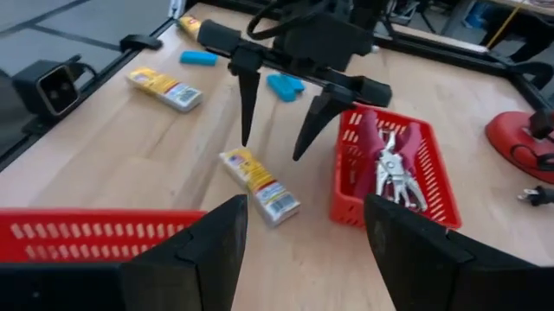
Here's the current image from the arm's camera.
### Towing the small blue rectangular block seen at [297, 87] and the pliers seen at [389, 168] away from the lens together, is the small blue rectangular block seen at [297, 87] the trailing one?
no

### In Hebrew reading order, which of the small blue rectangular block seen at [297, 87] or the pliers seen at [389, 168] would be read last?
the small blue rectangular block

### In the picture, if the small blue rectangular block seen at [297, 87] slid a little to the left, would the sideways gap between the small blue rectangular block seen at [297, 87] and the pliers seen at [389, 168] widen?
yes

### If the small blue rectangular block seen at [297, 87] and the pliers seen at [389, 168] swapped places, would the small blue rectangular block seen at [297, 87] look bigger to the camera afterward?
yes

### Suppose the picture is drawn on a screen starting at its top row. Which shows up first, the small blue rectangular block seen at [297, 87] or the pliers seen at [389, 168]?
the small blue rectangular block

### After a quarter turn clockwise of the image, which of the small blue rectangular block seen at [297, 87] or the pliers seen at [389, 168] lies closer to the left edge?
the pliers

